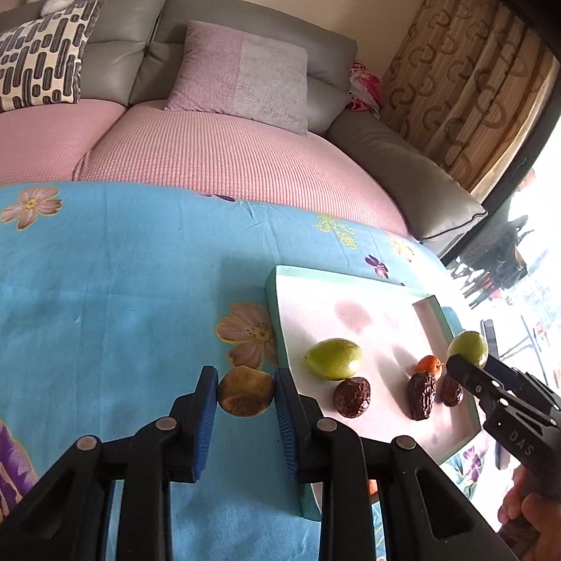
Input: Planning a pinch grasp on the green fruit located at column 332, row 359: how wide is it? [millimetres] No need to be exact. Tell me briefly.
Output: It measures about 36 millimetres.
Input: the depth at the green fruit located at column 332, row 359? [millimetres] No need to be exact. Tell me briefly.
Output: That's 212 millimetres.
